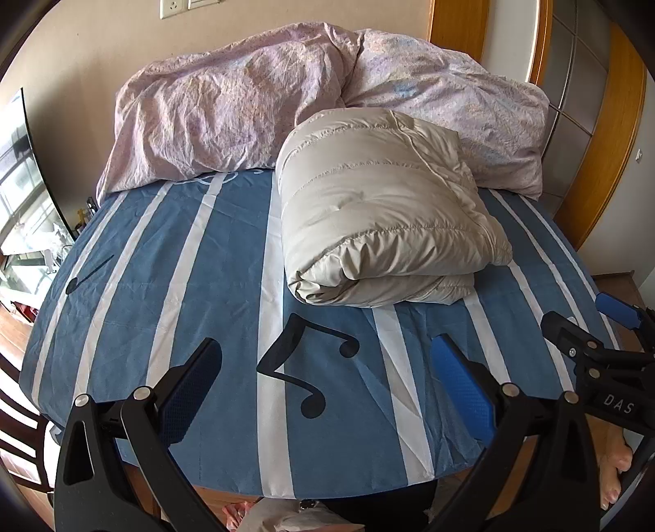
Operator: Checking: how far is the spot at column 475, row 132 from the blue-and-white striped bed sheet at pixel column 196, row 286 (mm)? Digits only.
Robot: 598
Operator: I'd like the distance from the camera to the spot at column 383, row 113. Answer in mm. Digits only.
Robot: 320
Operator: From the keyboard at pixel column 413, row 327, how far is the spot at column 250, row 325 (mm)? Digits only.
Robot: Can't see any keyboard.
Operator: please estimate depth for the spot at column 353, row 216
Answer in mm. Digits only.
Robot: 208
